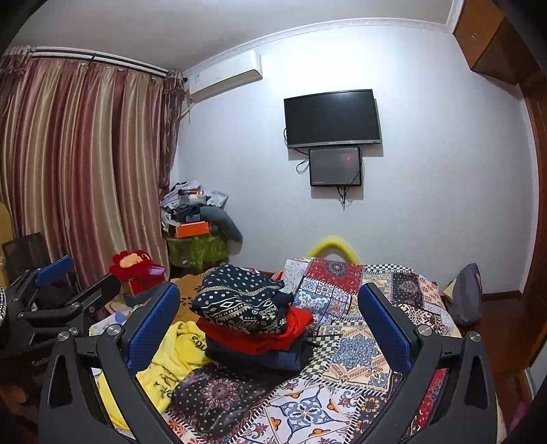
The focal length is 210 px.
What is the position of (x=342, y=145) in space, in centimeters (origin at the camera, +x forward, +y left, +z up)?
(138.0, -54.6, 58.4)

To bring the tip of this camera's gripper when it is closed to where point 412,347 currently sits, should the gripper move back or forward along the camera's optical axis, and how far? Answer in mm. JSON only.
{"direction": "back", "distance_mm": 71}

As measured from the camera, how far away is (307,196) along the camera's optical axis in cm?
163.5

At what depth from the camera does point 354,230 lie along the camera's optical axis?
4.989 ft

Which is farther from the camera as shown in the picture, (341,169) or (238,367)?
(341,169)

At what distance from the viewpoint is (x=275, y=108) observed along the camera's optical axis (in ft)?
5.174

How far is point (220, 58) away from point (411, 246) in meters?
2.460

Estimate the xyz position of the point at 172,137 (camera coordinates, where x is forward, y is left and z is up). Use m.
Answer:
(2.003, 1.028, 0.974)

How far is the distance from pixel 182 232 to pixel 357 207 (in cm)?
136.8

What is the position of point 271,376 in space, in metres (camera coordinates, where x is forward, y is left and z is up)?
(0.414, -0.012, -0.361)

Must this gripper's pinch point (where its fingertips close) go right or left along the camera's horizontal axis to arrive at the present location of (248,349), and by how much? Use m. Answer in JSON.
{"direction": "left", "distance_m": 0.041}

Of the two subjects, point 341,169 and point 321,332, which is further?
point 341,169

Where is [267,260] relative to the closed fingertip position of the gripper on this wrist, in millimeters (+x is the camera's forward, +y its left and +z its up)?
(1789, -6, -278)

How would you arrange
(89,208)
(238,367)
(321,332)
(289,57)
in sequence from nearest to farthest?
(238,367), (321,332), (89,208), (289,57)

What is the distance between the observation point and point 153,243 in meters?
1.735

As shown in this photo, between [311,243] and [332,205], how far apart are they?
35.9 cm

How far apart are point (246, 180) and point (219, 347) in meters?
1.566

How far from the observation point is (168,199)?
75.84 inches

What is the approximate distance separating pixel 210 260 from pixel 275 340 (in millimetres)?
1453

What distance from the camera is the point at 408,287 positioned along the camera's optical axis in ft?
2.245

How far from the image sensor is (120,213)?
5.034 feet

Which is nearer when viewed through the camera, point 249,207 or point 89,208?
point 89,208

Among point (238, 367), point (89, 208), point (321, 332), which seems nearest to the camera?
point (238, 367)

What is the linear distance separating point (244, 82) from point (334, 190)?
129.1cm

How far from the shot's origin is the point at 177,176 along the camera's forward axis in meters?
2.206

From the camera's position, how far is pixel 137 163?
161.9 centimetres

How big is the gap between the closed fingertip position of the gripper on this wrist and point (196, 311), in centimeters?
34.5
